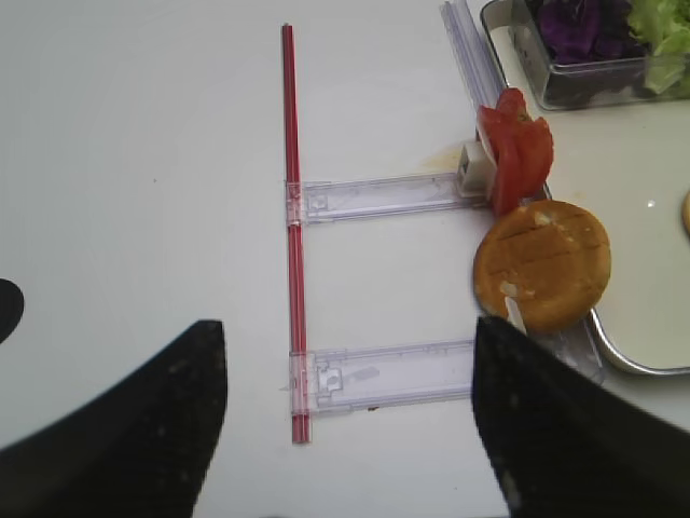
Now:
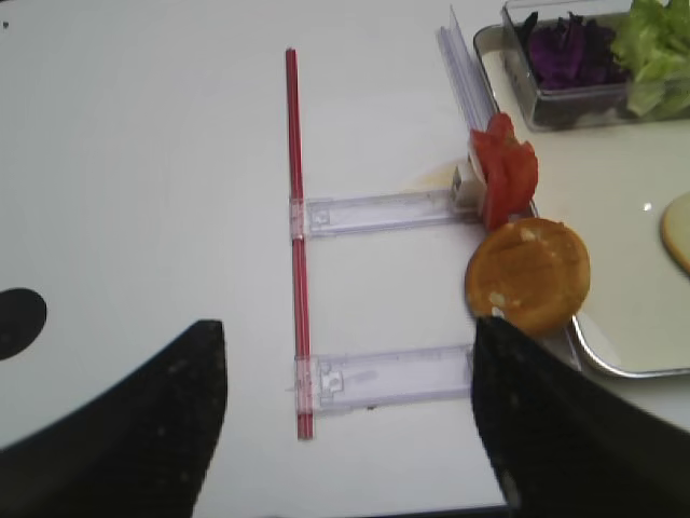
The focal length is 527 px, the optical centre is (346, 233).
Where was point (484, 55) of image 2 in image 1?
[492, 30]
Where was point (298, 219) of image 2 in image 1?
[293, 204]
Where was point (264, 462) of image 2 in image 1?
[256, 467]
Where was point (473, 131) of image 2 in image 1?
[482, 107]
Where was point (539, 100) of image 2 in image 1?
[552, 76]
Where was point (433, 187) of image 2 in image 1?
[439, 170]
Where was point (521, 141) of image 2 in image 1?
[534, 118]
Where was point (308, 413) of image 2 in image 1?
[304, 415]
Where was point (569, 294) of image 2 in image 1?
[588, 282]
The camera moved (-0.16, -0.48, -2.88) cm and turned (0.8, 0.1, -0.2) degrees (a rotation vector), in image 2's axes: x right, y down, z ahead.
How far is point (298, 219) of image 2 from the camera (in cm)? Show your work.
In image 1: (293, 204)
Lens distortion: small
Corrected for the turn = (293, 204) rotated by (-0.8, -0.1, 0.2) degrees = (292, 211)
Parallax in y = 211 - 219 = -8 px, too small to triangulate
Estimated depth ≈ 43.8 cm
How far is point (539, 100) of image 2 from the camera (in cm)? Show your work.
In image 1: (552, 76)
Lens distortion: small
Corrected for the turn = (552, 76) rotated by (-0.8, -0.1, 0.2) degrees = (551, 85)
Parallax in y = 85 - 100 = -15 px
Pixels from centre = 85 - 233 = -148 px
Depth = (focal length · move down - pixels from centre · move ahead) / parallax = (527 · (-0.48) - (-148) · (-2.88)) / (-15) = (-252.96 - 426.24) / (-15) = -679.2 / (-15) = 45.3 cm
